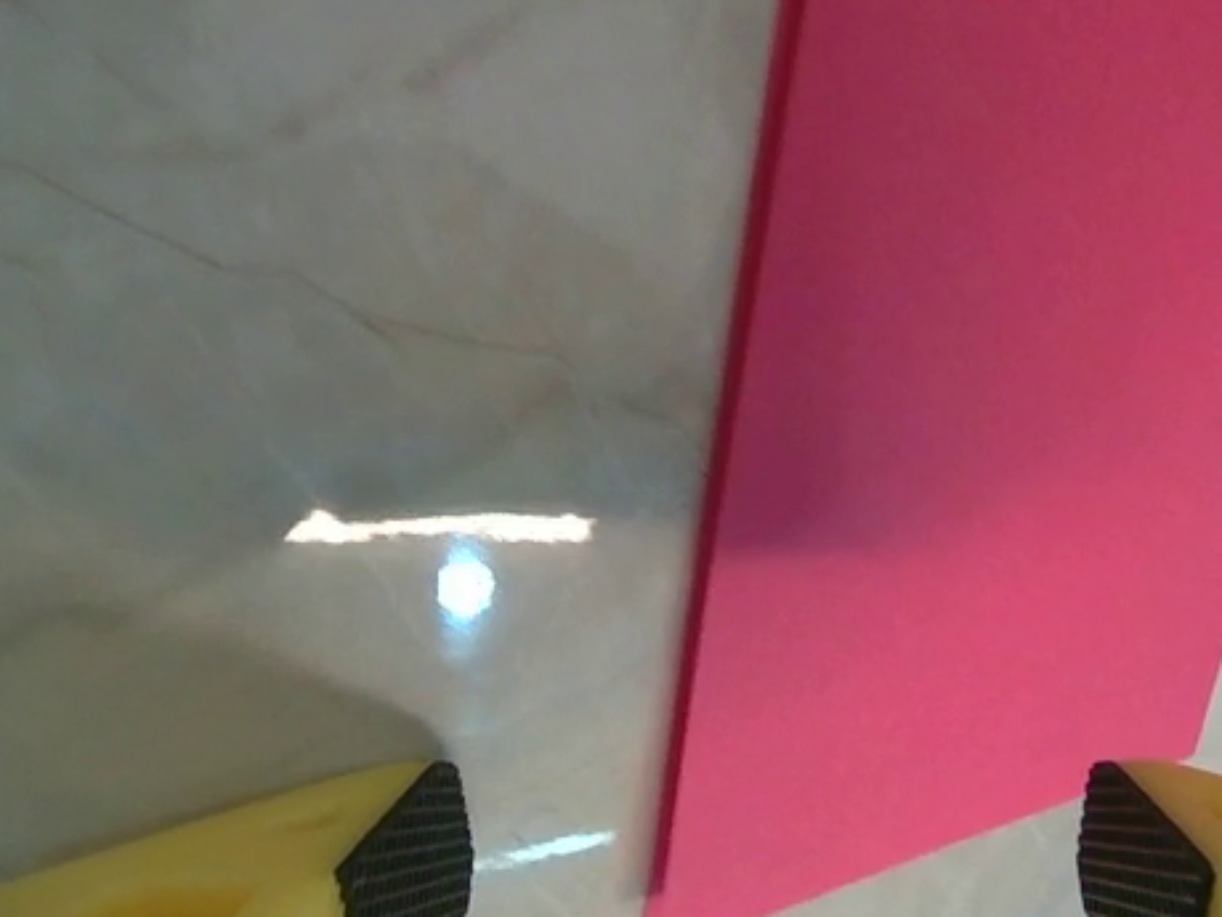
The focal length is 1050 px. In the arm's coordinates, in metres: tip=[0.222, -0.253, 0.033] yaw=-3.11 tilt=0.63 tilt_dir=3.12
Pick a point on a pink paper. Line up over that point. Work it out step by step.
Pink paper: pixel (1082, 67)
Spot straight below the gripper: (671, 706)
Gap right in the image ≈ 0.049 m
Gap up in the image ≈ 0.056 m
Image right, in the arm's axes = (cos(yaw), sin(yaw)) = (cos(-3.11), sin(-3.11)) = (-1.000, -0.032)
Image up, in the arm's axes = (-sin(yaw), cos(yaw)) = (0.032, -1.000)
Move = gap right × image right + gap up × image up = 0.049 × (-1.000, -0.032) + 0.056 × (0.032, -1.000) = (-0.047, -0.058) m
Target = tip + move = (0.222, -0.253) + (-0.047, -0.058) = (0.175, -0.311) m
Length of the move = √((-0.047)² + (-0.058)²) = 0.075 m
Already lined up (within 0.02 m)? 0.075 ≥ 0.02, so no
